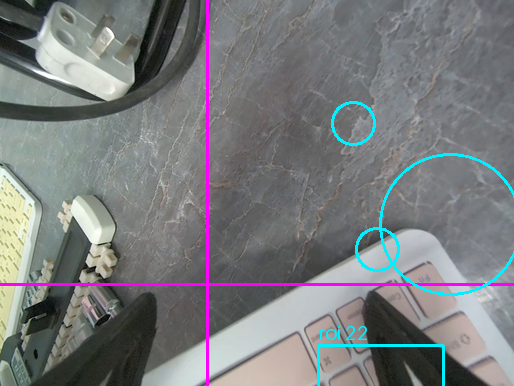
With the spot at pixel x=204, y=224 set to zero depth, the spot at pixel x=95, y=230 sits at 1.3 inches.
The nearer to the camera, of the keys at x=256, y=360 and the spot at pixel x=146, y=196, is the keys at x=256, y=360.
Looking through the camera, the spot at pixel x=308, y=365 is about 3.9 inches away.
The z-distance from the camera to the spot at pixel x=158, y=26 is 6.4 inches.
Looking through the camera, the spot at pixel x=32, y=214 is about 10.7 inches away.
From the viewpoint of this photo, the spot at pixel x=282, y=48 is 5.2 inches away.
